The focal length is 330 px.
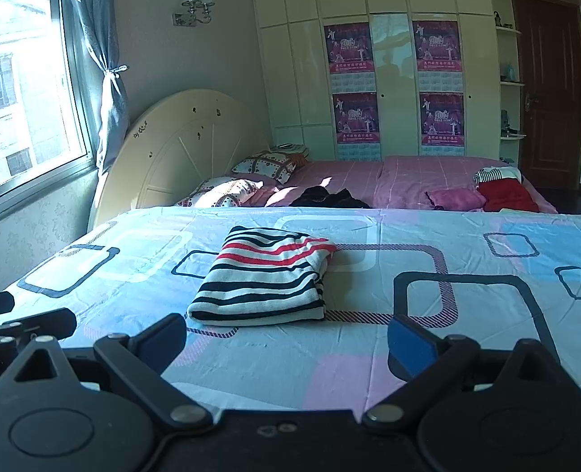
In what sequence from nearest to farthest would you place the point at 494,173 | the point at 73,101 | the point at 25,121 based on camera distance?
1. the point at 25,121
2. the point at 73,101
3. the point at 494,173

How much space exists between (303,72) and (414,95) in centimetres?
96.2

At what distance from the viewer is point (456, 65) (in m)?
2.23

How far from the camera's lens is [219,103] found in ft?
6.75

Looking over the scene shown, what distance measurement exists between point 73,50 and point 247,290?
137.8 cm

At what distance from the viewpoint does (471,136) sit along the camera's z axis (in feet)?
8.06

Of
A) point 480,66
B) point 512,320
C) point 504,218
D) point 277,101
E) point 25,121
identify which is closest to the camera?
point 512,320

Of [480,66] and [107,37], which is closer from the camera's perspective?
[107,37]

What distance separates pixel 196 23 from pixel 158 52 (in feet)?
1.51

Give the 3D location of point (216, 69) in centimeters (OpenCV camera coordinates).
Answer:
(-51.4, -115.7, 208.9)

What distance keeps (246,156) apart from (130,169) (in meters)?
1.18

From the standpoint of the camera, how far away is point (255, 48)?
257.5 cm

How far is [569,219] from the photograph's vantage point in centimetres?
64.2

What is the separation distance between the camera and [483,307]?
0.46 metres

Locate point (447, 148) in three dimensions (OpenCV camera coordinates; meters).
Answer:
(1.337, -0.747, 2.574)

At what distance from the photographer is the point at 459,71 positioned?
2248 millimetres

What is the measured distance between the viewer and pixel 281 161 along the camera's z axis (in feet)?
7.10

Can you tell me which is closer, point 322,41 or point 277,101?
point 322,41

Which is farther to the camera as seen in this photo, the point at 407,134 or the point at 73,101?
the point at 407,134

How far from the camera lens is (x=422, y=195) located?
149.7 centimetres

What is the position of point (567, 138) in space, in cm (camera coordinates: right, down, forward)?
(283.7, -101.3, 245.0)

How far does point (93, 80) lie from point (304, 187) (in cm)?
131.7

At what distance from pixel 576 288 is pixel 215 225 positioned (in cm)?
84.8
